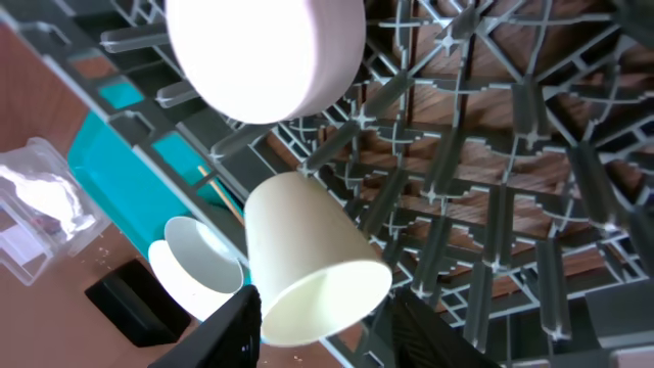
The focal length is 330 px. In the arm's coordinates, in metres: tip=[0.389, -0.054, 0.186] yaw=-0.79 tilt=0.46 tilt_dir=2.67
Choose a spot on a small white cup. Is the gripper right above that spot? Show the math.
Small white cup: pixel (306, 255)
Going straight down, the gripper lands at: (437, 105)
Gap right in the image ≈ -0.033 m
Gap up in the image ≈ -0.038 m
Image right, in the arm's axes = (cos(yaw), sin(yaw)) = (cos(-0.79), sin(-0.79)) = (0.704, -0.710)
Image up, in the arm's axes = (-sin(yaw), cos(yaw)) = (0.710, 0.704)
Move = gap right · image right + gap up · image up = -0.033 · (0.704, -0.710) + (-0.038) · (0.710, 0.704) = (-0.050, -0.003) m
New position = tip + move = (0.389, -0.054) + (-0.050, -0.003) = (0.339, -0.057) m
Distance to move = √((-0.050)² + (-0.003)²) = 0.050 m
Lined up (within 0.02 m)? 0.050 ≥ 0.02, so no
